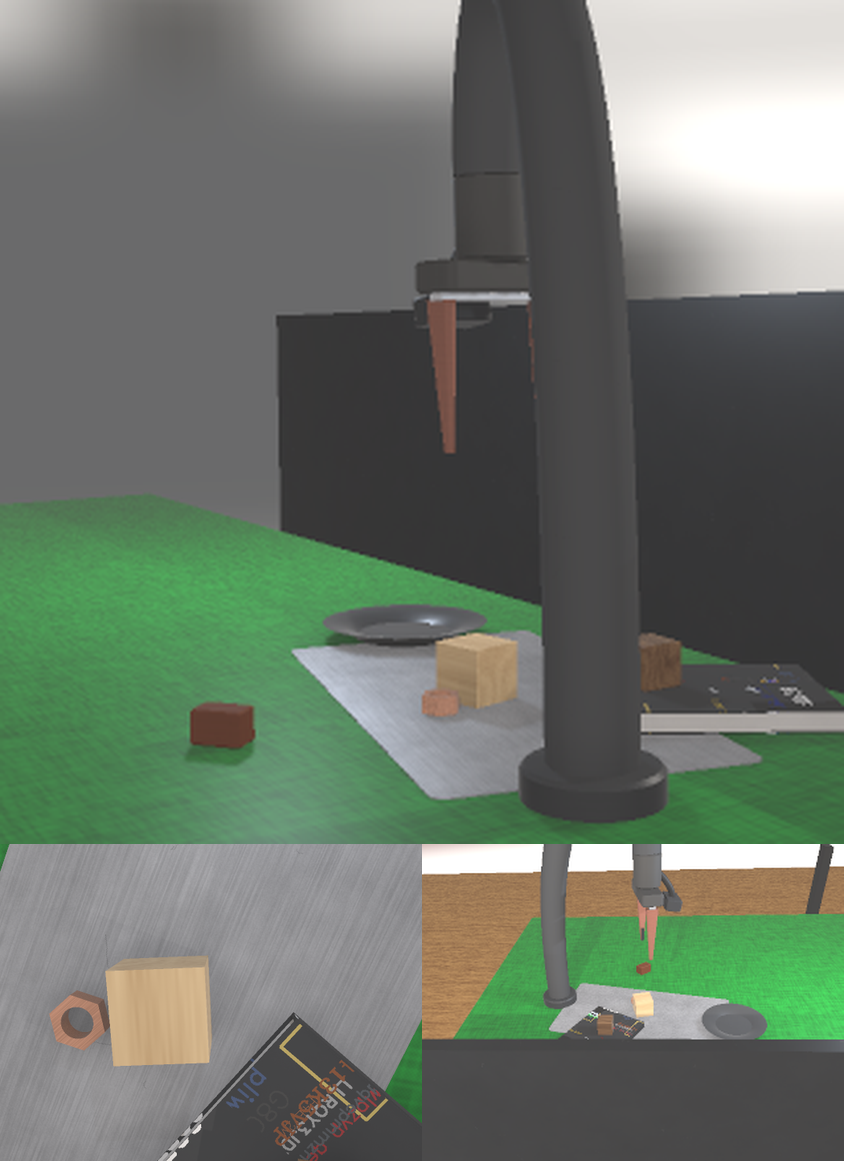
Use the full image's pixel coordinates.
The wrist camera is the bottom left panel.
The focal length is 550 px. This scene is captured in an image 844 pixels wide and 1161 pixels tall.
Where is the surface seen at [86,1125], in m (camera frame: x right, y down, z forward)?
(-0.069, 0.068, 0.309)

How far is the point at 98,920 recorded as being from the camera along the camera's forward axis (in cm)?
28.6

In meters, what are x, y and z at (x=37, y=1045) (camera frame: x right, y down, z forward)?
(-0.094, 0.023, 0.300)

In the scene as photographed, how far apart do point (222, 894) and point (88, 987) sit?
0.086 m

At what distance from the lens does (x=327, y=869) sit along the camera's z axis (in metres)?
0.277

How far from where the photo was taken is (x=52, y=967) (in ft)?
0.956

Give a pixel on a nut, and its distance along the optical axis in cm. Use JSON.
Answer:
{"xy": [68, 1030], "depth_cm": 29.0}

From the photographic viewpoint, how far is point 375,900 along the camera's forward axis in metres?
0.279

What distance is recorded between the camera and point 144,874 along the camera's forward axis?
280 mm

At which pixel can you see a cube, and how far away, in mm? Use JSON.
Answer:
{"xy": [159, 1011], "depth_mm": 249}

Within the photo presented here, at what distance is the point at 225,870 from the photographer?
0.913ft

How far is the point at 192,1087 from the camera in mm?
302

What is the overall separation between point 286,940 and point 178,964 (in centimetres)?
6.2

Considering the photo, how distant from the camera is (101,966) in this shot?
29.0 cm
